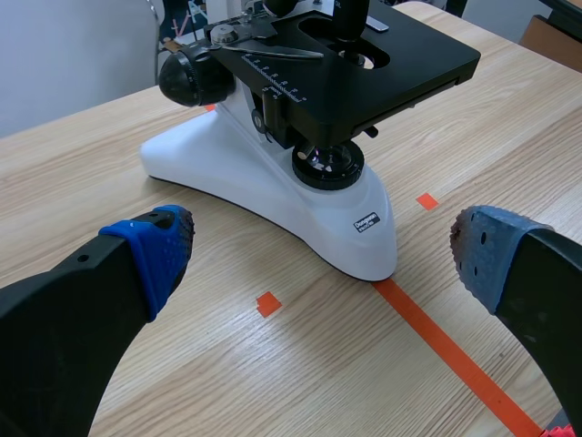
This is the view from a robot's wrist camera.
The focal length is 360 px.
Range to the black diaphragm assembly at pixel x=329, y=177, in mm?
307 millimeters
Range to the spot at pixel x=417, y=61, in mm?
233 millimeters
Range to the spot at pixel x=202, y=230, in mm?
376 millimeters
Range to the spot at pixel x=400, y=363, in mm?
298 millimeters
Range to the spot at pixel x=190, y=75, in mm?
305 millimeters
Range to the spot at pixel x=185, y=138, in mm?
376 millimeters
